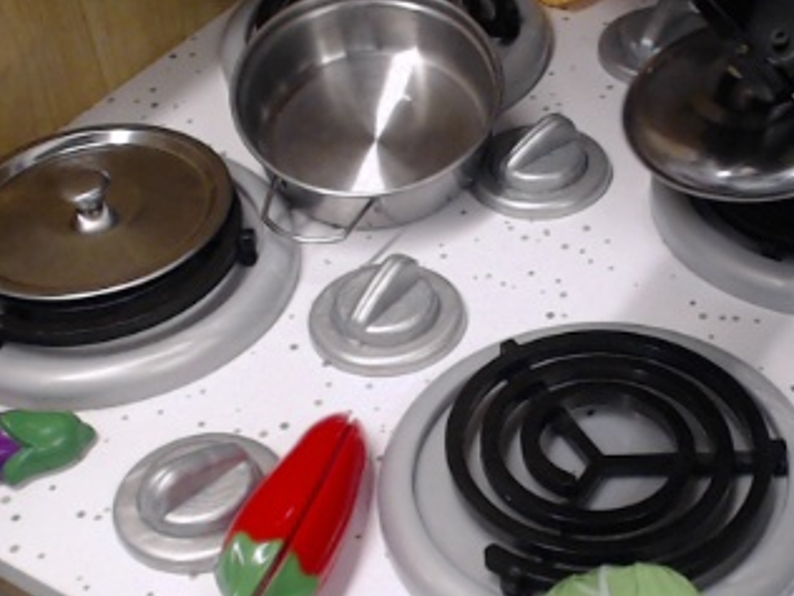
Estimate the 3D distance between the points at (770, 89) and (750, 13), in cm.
4.4
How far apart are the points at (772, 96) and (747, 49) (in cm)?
3.2
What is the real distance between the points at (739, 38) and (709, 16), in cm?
4.8
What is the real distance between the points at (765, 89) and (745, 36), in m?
0.026
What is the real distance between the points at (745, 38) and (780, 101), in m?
0.048
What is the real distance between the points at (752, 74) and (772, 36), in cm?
3.3
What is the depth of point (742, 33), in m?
0.467
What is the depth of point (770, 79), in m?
0.499
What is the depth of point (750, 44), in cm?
46.6
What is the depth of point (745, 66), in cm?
47.4
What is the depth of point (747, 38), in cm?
46.6
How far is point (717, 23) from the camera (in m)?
0.516
